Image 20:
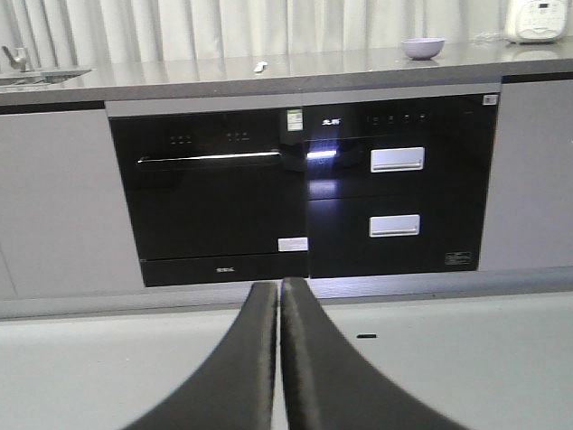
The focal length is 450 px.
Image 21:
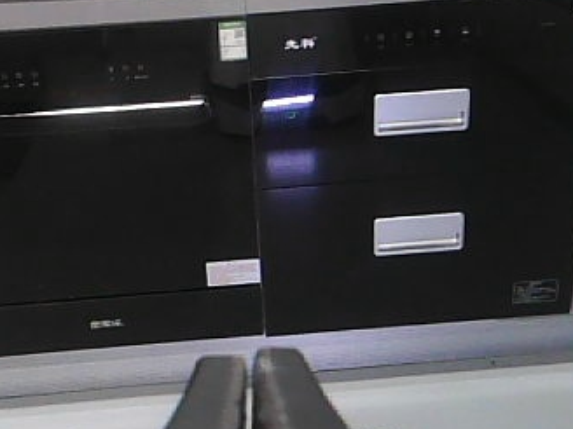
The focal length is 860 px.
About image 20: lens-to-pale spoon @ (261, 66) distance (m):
1.5
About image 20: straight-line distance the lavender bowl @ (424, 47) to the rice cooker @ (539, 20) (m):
0.5
